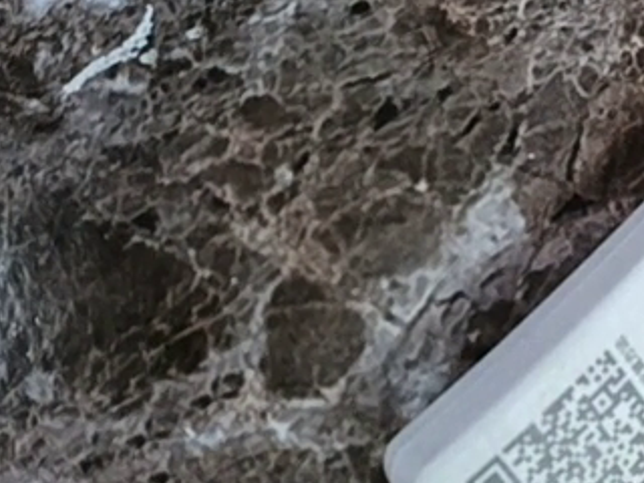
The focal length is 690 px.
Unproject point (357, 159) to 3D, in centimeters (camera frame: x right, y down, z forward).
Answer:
(0.5, -1.2, 10.2)

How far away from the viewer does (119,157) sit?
0.322 feet

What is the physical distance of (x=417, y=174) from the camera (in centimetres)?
10.3

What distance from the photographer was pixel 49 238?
9.6 cm

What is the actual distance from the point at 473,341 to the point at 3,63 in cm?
8.4

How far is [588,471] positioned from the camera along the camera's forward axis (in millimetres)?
81

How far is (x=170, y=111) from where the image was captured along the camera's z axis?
0.10m

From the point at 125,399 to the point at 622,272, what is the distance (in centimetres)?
7.2

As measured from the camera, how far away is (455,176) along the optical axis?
104mm

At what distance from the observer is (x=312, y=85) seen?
0.10m

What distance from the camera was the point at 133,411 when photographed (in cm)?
9.7

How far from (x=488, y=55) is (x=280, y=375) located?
0.06 m

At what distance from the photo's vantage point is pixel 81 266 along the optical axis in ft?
0.32

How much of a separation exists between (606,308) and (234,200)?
54mm

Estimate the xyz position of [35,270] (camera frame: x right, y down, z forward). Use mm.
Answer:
(-42, 5, 96)

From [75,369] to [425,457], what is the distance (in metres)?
0.05

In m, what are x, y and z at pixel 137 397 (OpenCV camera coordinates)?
(-0.027, 0.023, 0.097)

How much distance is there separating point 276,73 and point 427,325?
0.144 ft
